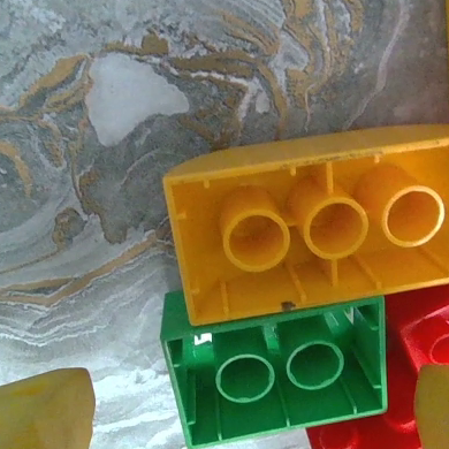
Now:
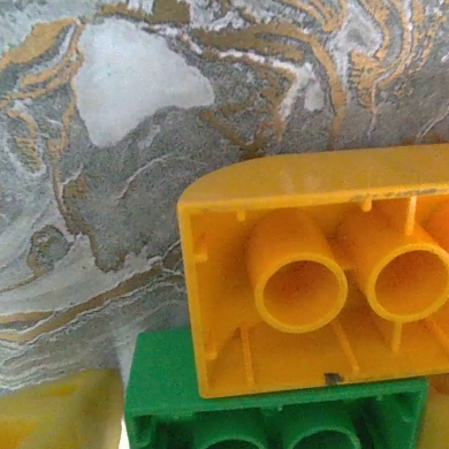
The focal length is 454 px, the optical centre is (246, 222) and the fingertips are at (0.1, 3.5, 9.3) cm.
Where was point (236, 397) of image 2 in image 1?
[218, 323]
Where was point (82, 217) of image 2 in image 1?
[94, 200]
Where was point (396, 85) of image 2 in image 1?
[322, 91]
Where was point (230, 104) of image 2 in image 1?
[201, 110]
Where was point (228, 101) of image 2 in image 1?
[199, 108]
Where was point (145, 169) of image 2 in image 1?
[140, 162]
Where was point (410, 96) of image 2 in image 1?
[334, 98]
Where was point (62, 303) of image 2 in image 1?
[79, 270]
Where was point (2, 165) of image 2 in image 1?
[34, 162]
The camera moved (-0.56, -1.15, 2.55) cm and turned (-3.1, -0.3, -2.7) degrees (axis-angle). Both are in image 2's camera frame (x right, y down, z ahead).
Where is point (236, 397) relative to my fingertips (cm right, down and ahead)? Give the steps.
Match in image 1: (218, 323)
Lens distortion: small
Corrected for the turn = (218, 323) rotated by (3.1, 0.3, 2.7) degrees = (217, 296)
Shift in y = 296 - 397 = -101 px
Pixels from centre = 296 - 222 = 74 px
Depth = (focal length × move down - pixels from centre × move ahead) / shift = (454 × (-1.15) - 74 × 2.55) / (-101) = (-522.1 - 188.7) / (-101) = -710.8 / (-101) = 7.0 cm
Right of the camera = (x - centre x) × depth / focal length = (236 - 246) × 7.0 / 454 = -0.2 cm
Down from the camera = (y - centre y) × depth / focal length = (397 - 222) × 7.0 / 454 = 2.7 cm
From the fingertips = (right, down, depth) - fingertips = (-0.2, 2.7, 7.0) - (0.1, 3.5, 9.3) = (-0.3, -0.8, -2.3) cm
Between the fingers? maybe
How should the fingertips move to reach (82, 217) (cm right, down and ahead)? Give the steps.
Match in image 1: (94, 200)
Lens distortion: small
Corrected for the turn = (94, 200) rotated by (3.1, 0.3, 2.7) degrees = (98, 168)
Shift in y = 168 - 217 = -49 px
Pixels from centre = 168 - 222 = -54 px
Depth = (focal length × move down - pixels from centre × move ahead) / shift = (454 × (-1.15) - (-54) × 2.55) / (-49) = (-522.1 - (-137.7)) / (-49) = -384.4 / (-49) = 7.8 cm
Right of the camera = (x - centre x) × depth / focal length = (82 - 246) × 7.8 / 454 = -2.8 cm
Down from the camera = (y - centre y) × depth / focal length = (217 - 222) × 7.8 / 454 = -0.1 cm
From the fingertips = (right, down, depth) - fingertips = (-2.8, -0.1, 7.8) - (0.1, 3.5, 9.3) = (-2.9, -3.6, -1.5) cm
Between the fingers? no
